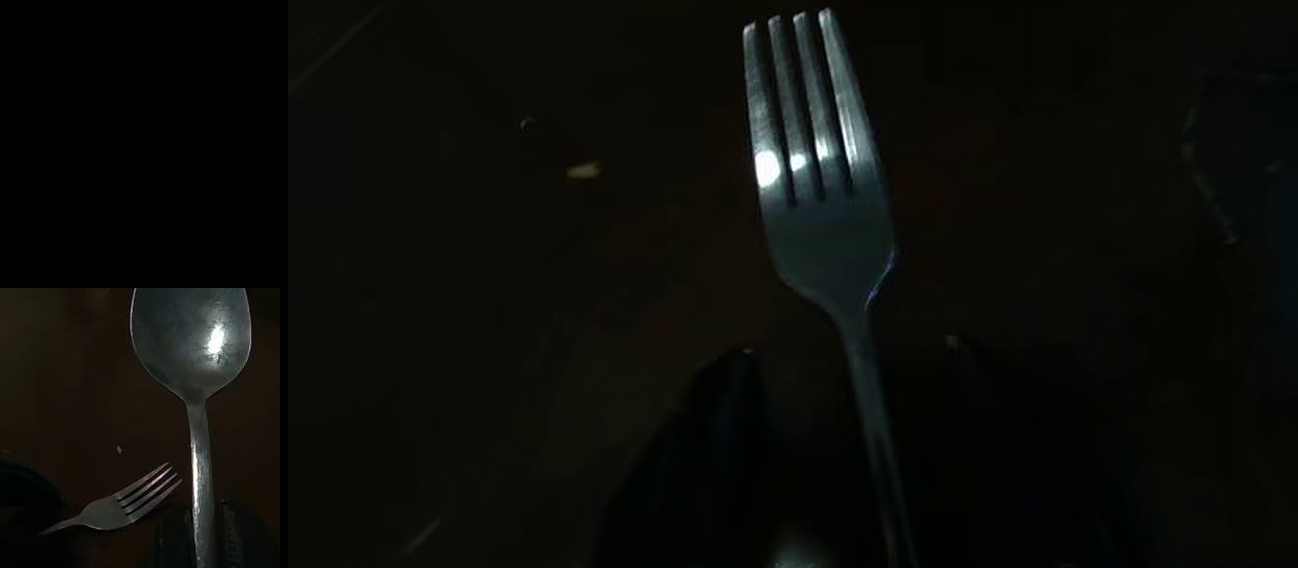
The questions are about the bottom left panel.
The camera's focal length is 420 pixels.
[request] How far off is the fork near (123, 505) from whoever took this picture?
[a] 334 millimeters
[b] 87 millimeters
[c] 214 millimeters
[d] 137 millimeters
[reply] c
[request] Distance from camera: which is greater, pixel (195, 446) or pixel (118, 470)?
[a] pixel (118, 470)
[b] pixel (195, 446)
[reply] a
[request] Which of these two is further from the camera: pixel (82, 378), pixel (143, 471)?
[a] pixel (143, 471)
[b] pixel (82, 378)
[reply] b
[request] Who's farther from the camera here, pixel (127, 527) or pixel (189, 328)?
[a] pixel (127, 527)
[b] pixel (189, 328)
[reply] a
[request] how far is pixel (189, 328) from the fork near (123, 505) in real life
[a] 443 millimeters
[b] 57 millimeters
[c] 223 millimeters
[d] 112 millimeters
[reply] d
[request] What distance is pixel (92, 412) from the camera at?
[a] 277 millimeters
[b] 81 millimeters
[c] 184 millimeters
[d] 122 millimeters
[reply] a
